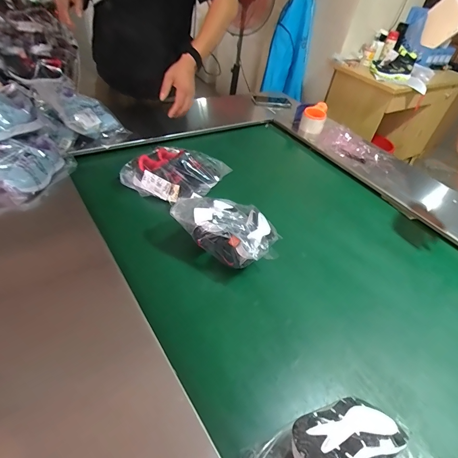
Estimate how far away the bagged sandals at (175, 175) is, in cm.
85.8
